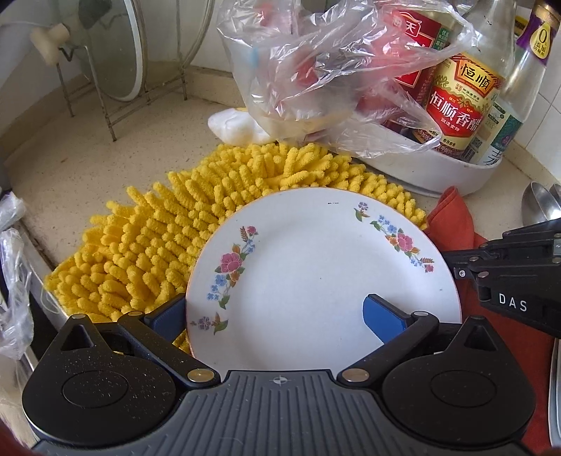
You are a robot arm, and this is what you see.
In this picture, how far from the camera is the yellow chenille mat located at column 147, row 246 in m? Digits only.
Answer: 0.155
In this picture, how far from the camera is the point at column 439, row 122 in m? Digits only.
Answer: 0.185
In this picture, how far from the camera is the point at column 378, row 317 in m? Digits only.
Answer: 0.121
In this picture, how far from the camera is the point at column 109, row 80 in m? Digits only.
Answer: 0.231
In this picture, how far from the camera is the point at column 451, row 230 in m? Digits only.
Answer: 0.199
